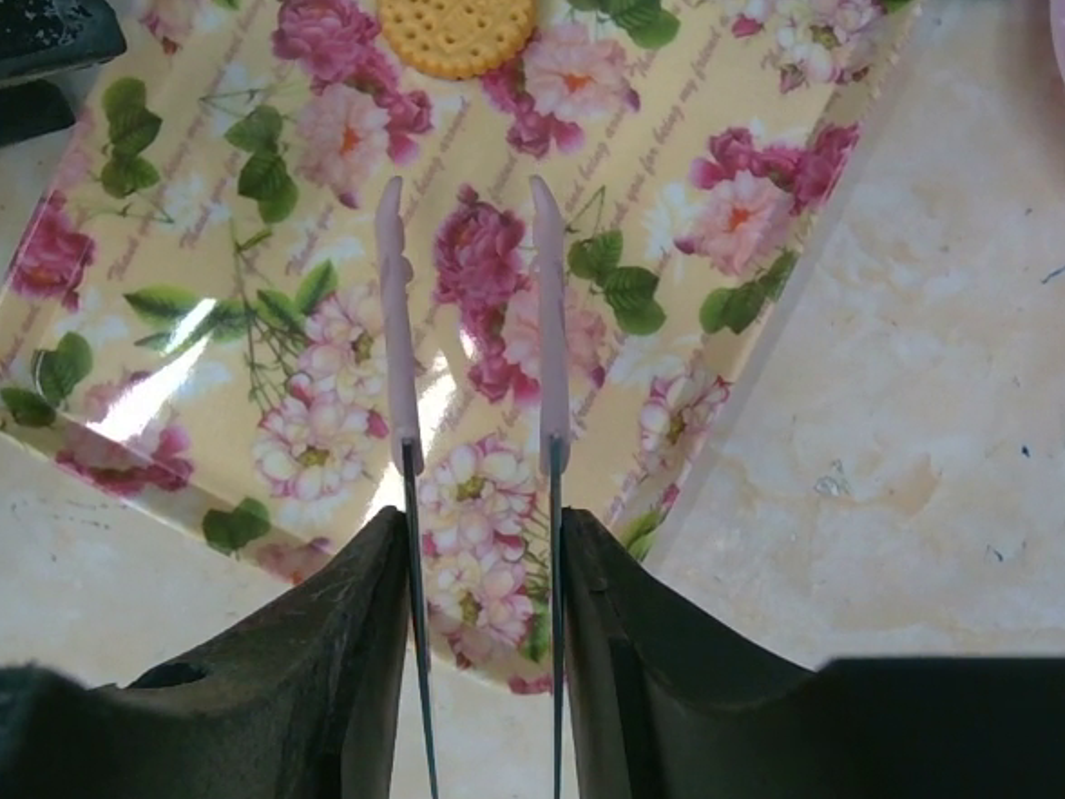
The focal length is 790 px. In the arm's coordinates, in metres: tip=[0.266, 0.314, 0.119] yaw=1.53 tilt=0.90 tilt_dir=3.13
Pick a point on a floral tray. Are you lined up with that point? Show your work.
Floral tray: at (176, 365)
Where the gripper would land if lowered vertically: (507, 489)
Gap right in the image ≈ -0.106 m
Gap up in the image ≈ 0.040 m
Image right, in the arm's axes = (cos(yaw), sin(yaw)) = (cos(1.53), sin(1.53)) = (0.041, 0.999)
Image up, in the arm's axes = (-sin(yaw), cos(yaw)) = (-0.999, 0.041)
Move = gap right * image right + gap up * image up = -0.106 * (0.041, 0.999) + 0.040 * (-0.999, 0.041) = (-0.044, -0.104) m
Goal = tip + move = (0.266, 0.314) + (-0.044, -0.104) = (0.222, 0.210) m
Length of the move = sqrt((-0.044)^2 + (-0.104)^2) = 0.113 m
Lined up (within 0.02 m)? 0.113 >= 0.02, so no
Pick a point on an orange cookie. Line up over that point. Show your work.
Orange cookie: at (455, 19)
Where the gripper would land if lowered vertically: (507, 489)
Gap right in the image ≈ -0.015 m
Gap up in the image ≈ 0.140 m
Image right, in the arm's axes = (cos(yaw), sin(yaw)) = (cos(1.53), sin(1.53)) = (0.041, 0.999)
Image up, in the arm's axes = (-sin(yaw), cos(yaw)) = (-0.999, 0.041)
Move = gap right * image right + gap up * image up = -0.015 * (0.041, 0.999) + 0.140 * (-0.999, 0.041) = (-0.140, -0.009) m
Goal = tip + move = (0.266, 0.314) + (-0.140, -0.009) = (0.126, 0.305) m
Length of the move = sqrt((-0.140)^2 + (-0.009)^2) = 0.140 m
Lined up to begin with (within 0.02 m)? 0.140 >= 0.02, so no
